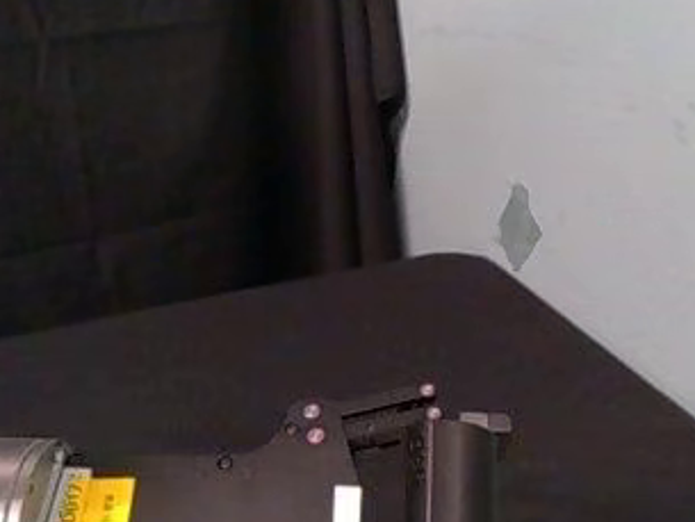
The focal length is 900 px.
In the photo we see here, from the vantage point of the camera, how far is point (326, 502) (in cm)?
27.8

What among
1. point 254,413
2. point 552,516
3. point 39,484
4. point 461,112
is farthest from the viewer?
point 461,112

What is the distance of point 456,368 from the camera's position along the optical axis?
60.8 centimetres

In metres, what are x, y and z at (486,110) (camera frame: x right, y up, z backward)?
(0.114, 0.122, -0.733)

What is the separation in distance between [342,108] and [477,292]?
0.27 metres

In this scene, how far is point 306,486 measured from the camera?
0.28 meters

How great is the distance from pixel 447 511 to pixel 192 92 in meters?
0.78

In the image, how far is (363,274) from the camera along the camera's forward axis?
2.518 feet

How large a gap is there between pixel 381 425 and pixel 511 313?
39.0 cm

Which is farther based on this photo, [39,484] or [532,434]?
[532,434]

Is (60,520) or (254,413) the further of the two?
(254,413)

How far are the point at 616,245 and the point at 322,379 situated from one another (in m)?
0.22

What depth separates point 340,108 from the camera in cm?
89.1

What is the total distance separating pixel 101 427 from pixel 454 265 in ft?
1.07

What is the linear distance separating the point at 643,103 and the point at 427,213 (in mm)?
378

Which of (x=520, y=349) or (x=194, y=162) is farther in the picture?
(x=194, y=162)

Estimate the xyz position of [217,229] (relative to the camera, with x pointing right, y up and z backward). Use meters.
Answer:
(-0.132, 0.032, -0.941)

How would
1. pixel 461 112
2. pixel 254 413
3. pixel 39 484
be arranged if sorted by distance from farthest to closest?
pixel 461 112, pixel 254 413, pixel 39 484

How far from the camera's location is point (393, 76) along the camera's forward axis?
882 mm

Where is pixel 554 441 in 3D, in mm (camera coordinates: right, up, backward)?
(123, -107, -521)

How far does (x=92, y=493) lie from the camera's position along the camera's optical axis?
0.29 m

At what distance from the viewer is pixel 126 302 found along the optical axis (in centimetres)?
92.4

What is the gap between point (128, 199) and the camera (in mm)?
891
